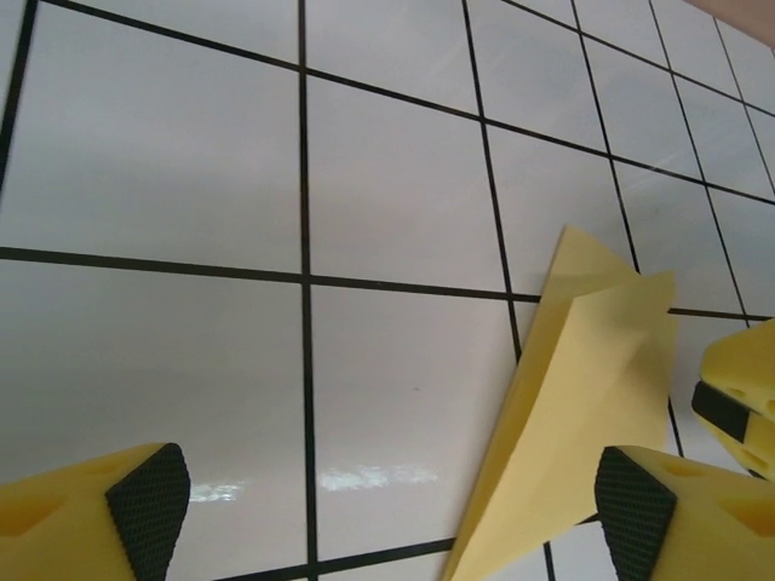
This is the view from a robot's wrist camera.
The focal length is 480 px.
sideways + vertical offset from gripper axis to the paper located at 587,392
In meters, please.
Shift 0.094 m to the right and 0.071 m down.

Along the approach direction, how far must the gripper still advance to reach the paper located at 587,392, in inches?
4.5 in ahead.

